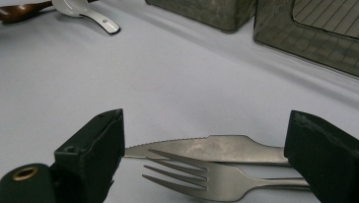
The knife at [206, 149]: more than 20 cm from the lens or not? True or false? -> false
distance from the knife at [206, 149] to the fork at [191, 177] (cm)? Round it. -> around 2 cm
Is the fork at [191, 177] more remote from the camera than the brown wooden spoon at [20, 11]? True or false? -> false
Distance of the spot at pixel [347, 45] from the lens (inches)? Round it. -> around 6 in
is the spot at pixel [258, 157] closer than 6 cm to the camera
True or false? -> false
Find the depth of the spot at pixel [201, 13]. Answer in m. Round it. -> around 0.23 m
